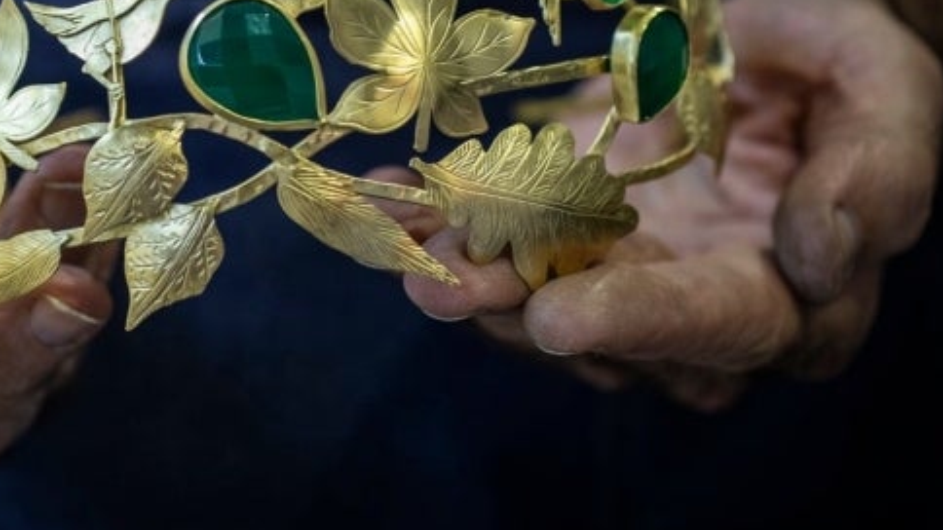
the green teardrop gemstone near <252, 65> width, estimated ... 2 centimetres
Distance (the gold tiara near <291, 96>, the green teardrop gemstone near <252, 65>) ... 1 centimetre
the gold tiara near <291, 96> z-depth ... 36 centimetres
